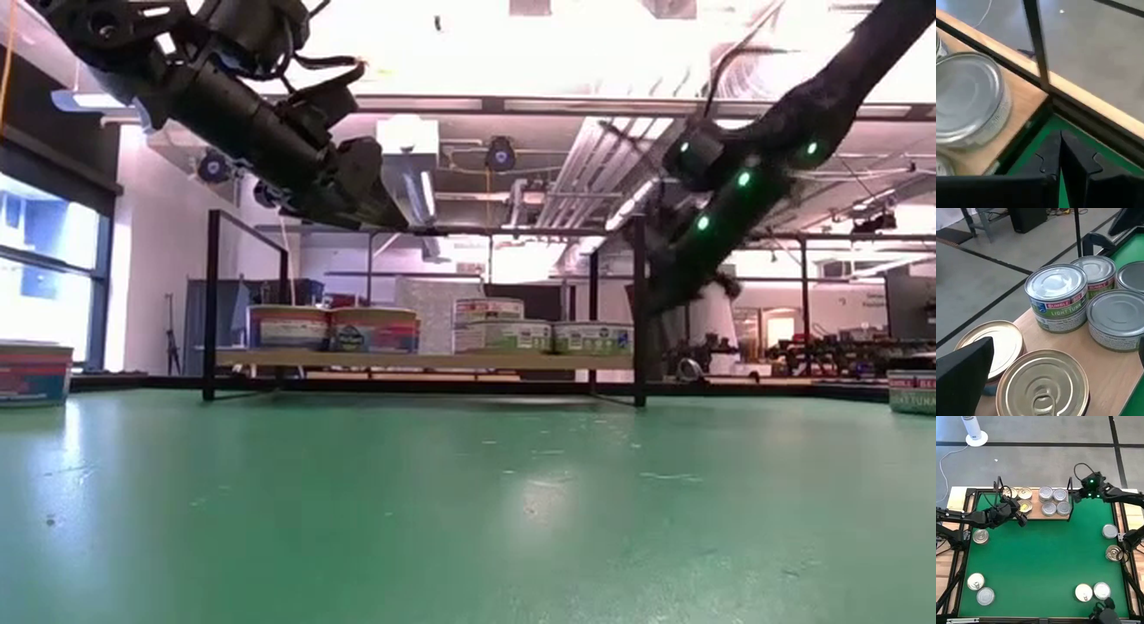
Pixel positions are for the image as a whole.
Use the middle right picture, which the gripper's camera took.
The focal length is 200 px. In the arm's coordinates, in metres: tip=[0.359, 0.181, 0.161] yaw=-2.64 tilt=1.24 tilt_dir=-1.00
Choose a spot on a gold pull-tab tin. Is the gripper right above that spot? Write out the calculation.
Gold pull-tab tin: pixel (1044, 386)
Going straight down, the gripper lands at: (1083, 410)
Offset right in the picture ≈ -0.034 m
Offset up in the picture ≈ 0.025 m
Picture right, in the arm's axes = (cos(yaw), sin(yaw)) = (cos(-2.64), sin(-2.64)) = (-0.877, -0.481)
Picture up, in the arm's axes = (-sin(yaw), cos(yaw)) = (0.481, -0.877)
Move = offset right × picture right + offset up × picture up = -0.034 × (-0.877, -0.481) + 0.025 × (0.481, -0.877) = (0.042, -0.006) m
Goal = tip + move = (0.359, 0.181) + (0.042, -0.006) = (0.401, 0.175) m
Length of the move = √(0.042² + (-0.006)²) = 0.042 m
Lined up (within 0.02 m)? 0.042 ≥ 0.02, so no
